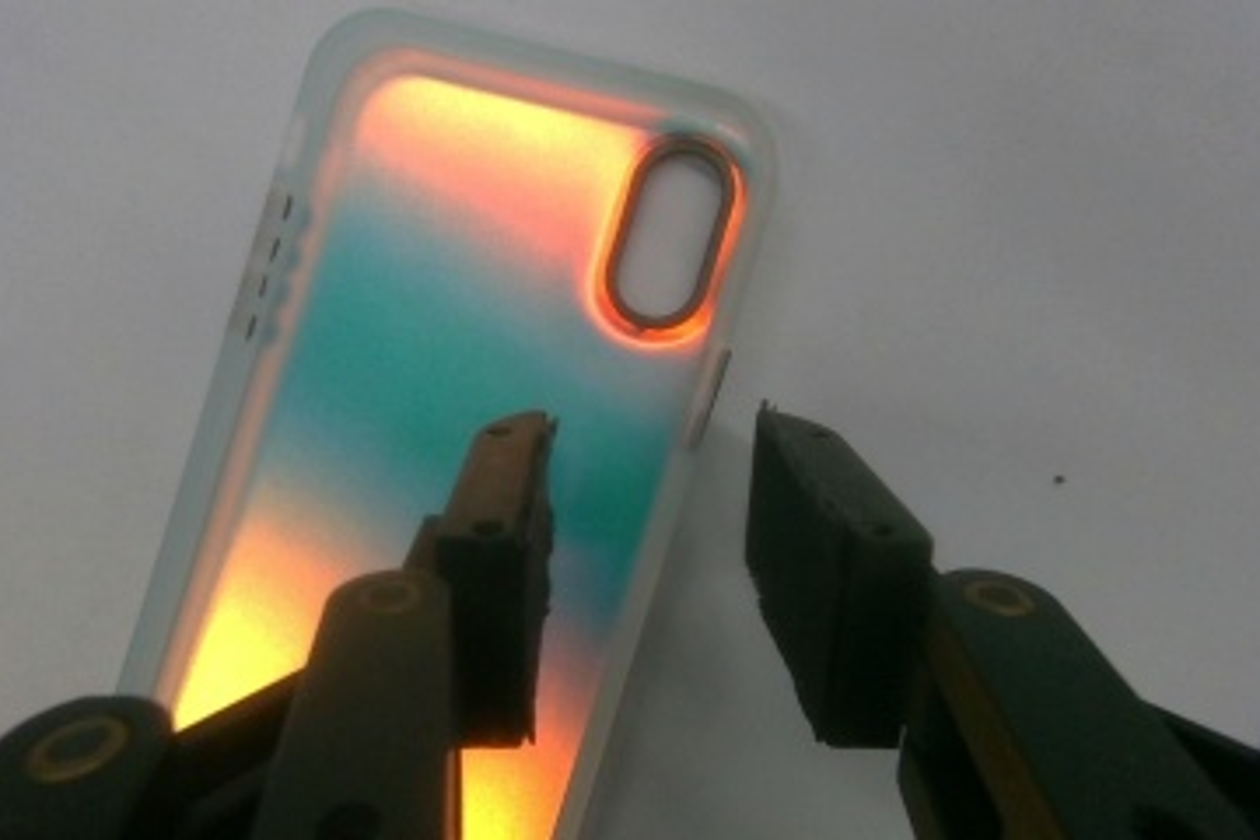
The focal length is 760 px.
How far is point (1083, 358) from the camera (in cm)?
12.2
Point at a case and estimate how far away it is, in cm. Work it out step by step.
Pixel: (439, 313)
Edge pixels: (220, 349), (682, 492)
Size in the image = √((682 − 220)² + (492 − 349)²) = 484 px
True size ≈ 8.3 cm
Distance = focal length × true size ÷ size in the image = 760 × 8.3 ÷ 484 = 13.0 cm
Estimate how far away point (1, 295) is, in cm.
13.6
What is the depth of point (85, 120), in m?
0.135
